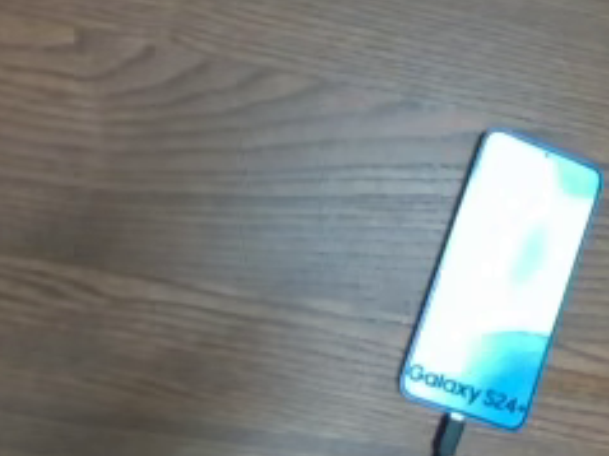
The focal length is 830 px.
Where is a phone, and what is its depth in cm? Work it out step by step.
Location: (487, 324)
Endpoints: (459, 411), (547, 148)
Size in pixels = √((547 − 459)² + (411 − 148)²) = 277 px
True size ≈ 15.6 cm
Distance = focal length × true size / size in pixels = 830 × 15.6 / 277 = 46.7 cm
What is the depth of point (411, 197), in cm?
46.4
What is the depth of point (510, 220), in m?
0.467
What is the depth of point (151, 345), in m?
0.433
